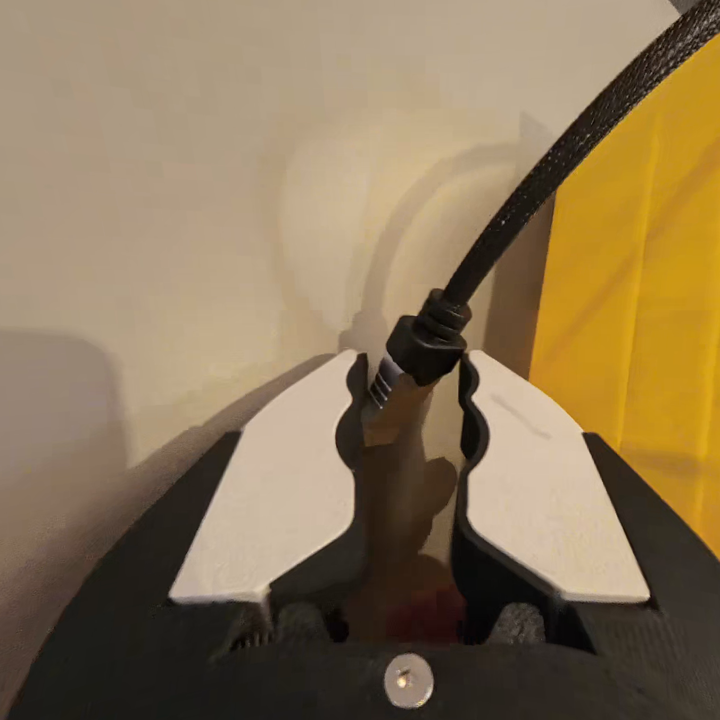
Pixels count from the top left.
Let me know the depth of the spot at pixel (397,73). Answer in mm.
164 mm
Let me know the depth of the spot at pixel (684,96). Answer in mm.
127 mm
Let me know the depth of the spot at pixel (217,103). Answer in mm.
139 mm
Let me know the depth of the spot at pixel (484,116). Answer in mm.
179 mm
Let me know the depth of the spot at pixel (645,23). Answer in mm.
230 mm
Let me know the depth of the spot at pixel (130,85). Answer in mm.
130 mm
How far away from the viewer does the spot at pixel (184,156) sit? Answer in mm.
134 mm
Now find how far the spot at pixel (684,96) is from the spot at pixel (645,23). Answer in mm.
158 mm
